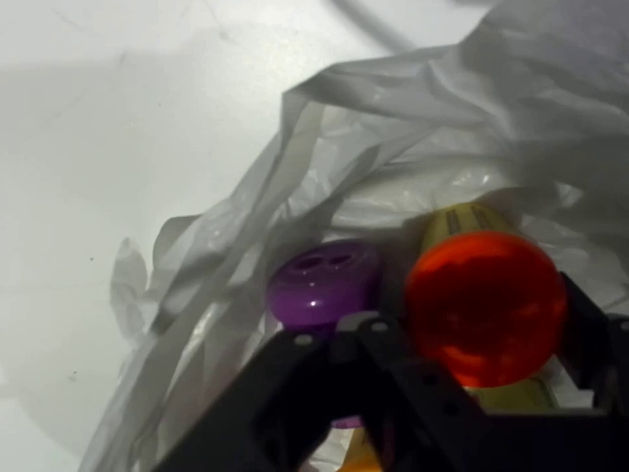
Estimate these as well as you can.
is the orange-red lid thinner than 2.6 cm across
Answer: nope
